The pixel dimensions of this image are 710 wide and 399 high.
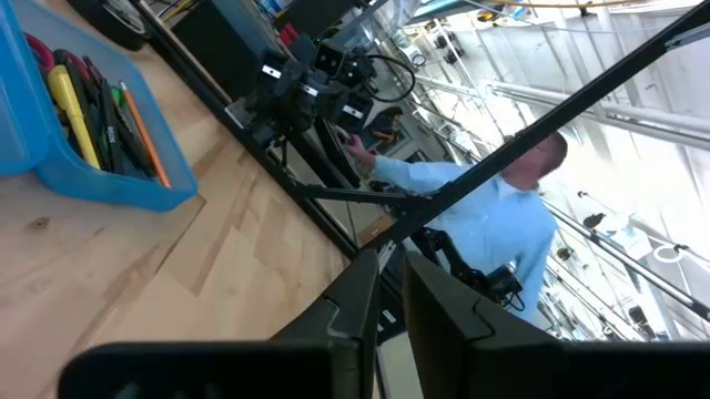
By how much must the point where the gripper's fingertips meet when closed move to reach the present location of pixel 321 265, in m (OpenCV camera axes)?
(-0.061, 0.068, 0.391)

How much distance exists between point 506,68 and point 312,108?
3.71 meters

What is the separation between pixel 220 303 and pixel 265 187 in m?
0.22

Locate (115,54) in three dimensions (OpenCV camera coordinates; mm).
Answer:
(-240, -147, 353)

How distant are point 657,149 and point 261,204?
10.899 feet

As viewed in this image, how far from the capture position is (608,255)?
3479mm

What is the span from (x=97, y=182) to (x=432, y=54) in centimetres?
401.2

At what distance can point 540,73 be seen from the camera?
130.65 inches

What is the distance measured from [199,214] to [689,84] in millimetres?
2900

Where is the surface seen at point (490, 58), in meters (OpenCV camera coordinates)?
(1.390, -1.515, 3.736)

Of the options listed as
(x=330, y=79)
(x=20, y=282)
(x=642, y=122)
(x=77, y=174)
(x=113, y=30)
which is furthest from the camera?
(x=642, y=122)

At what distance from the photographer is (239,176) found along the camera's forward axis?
0.44 meters

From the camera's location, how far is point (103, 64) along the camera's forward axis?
0.34 meters

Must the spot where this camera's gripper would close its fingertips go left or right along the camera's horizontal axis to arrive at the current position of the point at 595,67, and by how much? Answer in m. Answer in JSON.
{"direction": "right", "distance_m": 1.790}

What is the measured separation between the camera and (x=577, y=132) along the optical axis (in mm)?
3406

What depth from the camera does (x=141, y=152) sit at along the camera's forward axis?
30.6 cm

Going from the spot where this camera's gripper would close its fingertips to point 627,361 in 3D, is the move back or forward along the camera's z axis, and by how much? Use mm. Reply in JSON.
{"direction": "back", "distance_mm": 75}

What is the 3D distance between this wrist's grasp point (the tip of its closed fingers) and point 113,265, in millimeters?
210

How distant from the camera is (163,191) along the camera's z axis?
0.924 ft

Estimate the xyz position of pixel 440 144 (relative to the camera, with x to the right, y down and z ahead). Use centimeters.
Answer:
(83.6, -58.8, 362.0)

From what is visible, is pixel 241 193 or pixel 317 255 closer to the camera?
pixel 241 193

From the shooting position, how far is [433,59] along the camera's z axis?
12.494 ft

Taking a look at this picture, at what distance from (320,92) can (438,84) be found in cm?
357.5

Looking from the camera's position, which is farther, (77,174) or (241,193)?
(241,193)

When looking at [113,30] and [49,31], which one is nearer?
[49,31]

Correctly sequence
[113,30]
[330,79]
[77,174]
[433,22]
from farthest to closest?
[433,22], [330,79], [113,30], [77,174]

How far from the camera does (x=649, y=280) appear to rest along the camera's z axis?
3262mm
